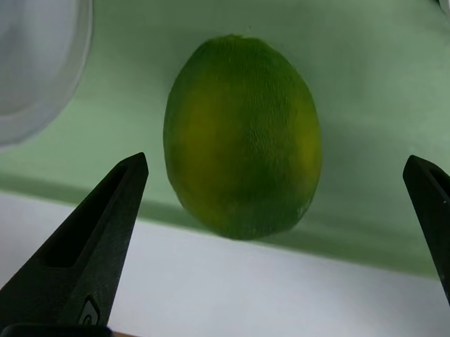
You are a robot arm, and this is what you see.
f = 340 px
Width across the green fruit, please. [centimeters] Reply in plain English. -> I'd estimate 5.8 centimetres.
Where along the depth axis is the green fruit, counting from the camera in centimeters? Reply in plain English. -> The depth is 11.2 centimetres.
